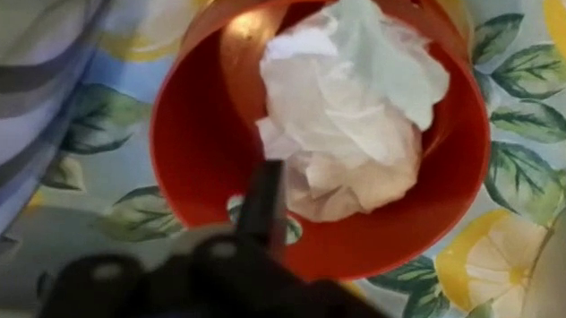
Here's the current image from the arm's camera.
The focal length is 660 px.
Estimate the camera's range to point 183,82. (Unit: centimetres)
25.6

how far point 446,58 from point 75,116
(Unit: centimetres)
18.2

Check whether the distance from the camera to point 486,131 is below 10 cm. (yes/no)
no

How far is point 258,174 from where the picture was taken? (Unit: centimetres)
14.8

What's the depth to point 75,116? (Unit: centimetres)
31.8

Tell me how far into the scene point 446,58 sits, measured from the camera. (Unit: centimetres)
22.1

